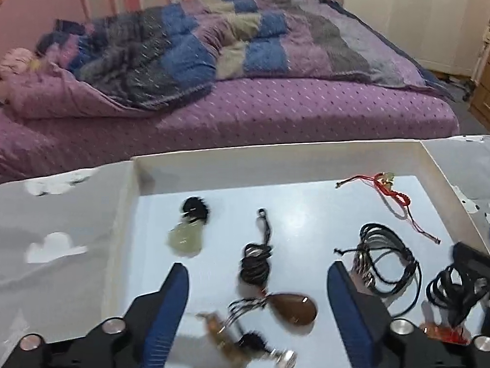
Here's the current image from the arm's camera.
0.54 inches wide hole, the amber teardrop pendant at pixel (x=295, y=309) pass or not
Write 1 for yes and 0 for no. 0
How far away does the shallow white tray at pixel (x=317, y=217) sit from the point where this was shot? 28.3 centimetres.
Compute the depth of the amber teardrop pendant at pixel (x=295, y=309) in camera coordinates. Somewhere near 21.3 centimetres.
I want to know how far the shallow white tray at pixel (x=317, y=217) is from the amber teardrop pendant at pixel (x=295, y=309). Somewhere around 9.9 centimetres.
